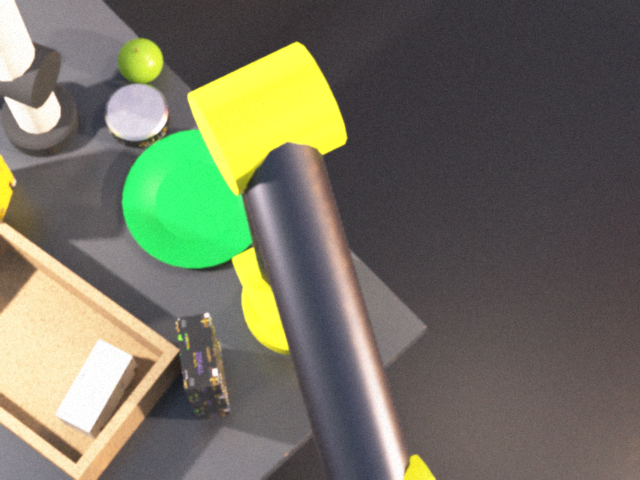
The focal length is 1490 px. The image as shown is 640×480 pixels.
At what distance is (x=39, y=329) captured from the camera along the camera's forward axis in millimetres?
1935

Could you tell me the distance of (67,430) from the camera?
6.203 feet

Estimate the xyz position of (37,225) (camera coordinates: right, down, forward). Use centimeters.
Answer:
(-37.6, -1.9, 198.5)

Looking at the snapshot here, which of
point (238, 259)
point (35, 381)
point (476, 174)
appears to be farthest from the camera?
point (476, 174)

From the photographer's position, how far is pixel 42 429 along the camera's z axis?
6.207 feet

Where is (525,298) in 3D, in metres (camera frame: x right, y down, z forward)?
(0.399, 0.114, 2.893)

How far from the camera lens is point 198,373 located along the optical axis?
174.9cm

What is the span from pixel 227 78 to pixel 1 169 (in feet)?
2.073

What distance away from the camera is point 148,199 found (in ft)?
6.514

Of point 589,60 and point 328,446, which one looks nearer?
point 328,446

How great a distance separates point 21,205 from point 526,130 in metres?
1.313

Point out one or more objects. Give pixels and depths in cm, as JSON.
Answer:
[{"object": "box", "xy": [97, 390], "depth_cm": 185.0}]

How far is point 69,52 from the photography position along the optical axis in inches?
81.38

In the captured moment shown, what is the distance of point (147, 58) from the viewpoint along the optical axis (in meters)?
2.003

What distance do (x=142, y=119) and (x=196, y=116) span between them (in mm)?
577

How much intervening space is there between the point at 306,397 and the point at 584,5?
6.289 feet

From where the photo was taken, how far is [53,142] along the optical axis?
1.987m
